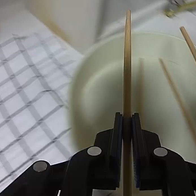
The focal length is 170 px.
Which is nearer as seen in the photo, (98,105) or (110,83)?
(98,105)

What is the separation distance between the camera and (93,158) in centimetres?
7.8

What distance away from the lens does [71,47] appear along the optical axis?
1.184 feet

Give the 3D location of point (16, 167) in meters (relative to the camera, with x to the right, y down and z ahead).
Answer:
(-0.131, 0.111, 0.237)

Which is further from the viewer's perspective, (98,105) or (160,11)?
(160,11)

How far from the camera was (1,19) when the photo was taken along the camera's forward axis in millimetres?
390

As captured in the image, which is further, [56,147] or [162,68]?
[162,68]

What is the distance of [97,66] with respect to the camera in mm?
287

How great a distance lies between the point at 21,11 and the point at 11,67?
0.690ft

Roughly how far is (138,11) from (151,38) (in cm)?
13.9

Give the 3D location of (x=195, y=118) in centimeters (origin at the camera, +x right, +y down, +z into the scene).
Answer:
(16.7, 4.1, 26.7)

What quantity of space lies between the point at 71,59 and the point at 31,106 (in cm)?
12.8

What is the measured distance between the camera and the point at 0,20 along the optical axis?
38.8 centimetres

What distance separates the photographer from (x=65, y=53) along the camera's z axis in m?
0.352

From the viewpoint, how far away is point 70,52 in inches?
13.96

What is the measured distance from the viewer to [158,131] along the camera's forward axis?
0.257 m

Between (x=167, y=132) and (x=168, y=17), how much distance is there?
380 millimetres
